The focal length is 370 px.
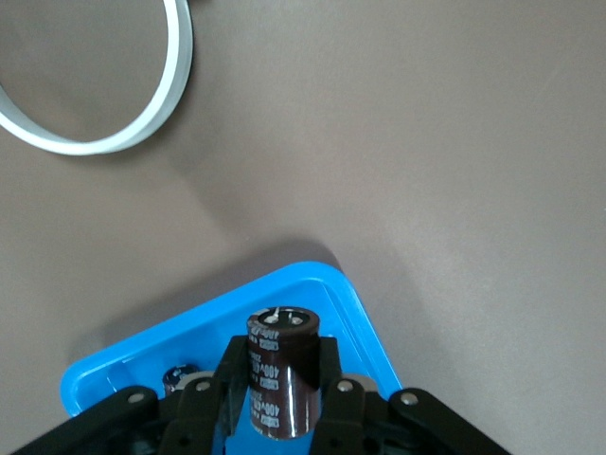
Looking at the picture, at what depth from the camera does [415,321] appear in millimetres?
301

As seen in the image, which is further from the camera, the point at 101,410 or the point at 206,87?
the point at 206,87

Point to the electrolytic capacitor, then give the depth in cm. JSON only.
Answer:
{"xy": [281, 381], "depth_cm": 13.7}

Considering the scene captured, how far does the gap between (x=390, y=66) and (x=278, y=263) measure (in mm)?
168

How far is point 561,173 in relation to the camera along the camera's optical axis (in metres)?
0.268

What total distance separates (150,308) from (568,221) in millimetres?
342

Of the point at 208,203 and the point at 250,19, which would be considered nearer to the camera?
the point at 250,19

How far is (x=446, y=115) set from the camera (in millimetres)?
263

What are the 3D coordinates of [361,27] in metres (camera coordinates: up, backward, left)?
(0.142, -0.253, -0.038)

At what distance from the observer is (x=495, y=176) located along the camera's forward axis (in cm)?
27.1

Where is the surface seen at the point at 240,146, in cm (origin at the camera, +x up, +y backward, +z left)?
(6.4, -27.6, 4.9)

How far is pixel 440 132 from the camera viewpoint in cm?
26.6

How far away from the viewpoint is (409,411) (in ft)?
0.339

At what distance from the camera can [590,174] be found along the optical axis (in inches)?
10.51

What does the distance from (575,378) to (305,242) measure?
25.4cm

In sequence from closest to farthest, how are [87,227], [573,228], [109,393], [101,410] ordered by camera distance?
1. [101,410]
2. [573,228]
3. [87,227]
4. [109,393]

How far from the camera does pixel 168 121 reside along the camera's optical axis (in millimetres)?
274

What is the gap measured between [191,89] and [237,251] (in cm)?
12.7
